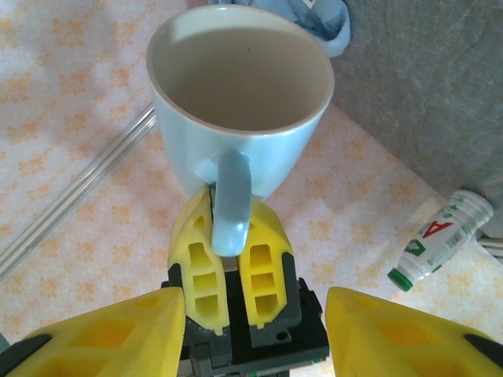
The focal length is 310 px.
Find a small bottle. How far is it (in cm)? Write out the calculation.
Position in the image: (440, 239)
Edges: (396, 285), (481, 196)
Size in pixels = √((481 - 396)² + (285 - 196)²) = 123 px
Physical size ≈ 20.1 cm
Depth = focal length · physical size / size in pixels = 310 · 20.1 / 123 = 50.7 cm
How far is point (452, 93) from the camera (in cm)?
37.7
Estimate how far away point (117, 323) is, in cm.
7.0
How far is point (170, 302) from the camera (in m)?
0.079
